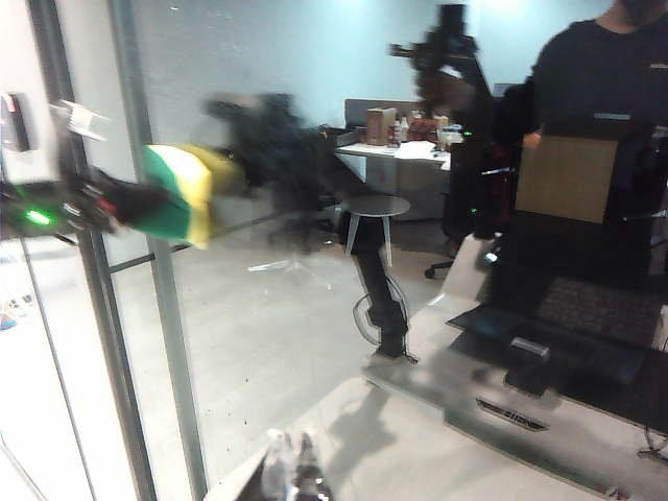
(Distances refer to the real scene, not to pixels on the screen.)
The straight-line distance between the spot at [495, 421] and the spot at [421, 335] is 13.1 in.
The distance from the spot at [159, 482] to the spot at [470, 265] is 41.1 in.
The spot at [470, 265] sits 58.9 in from the camera.
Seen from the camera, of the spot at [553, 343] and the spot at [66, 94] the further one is the spot at [553, 343].
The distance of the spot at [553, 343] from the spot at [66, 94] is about 42.6 in.
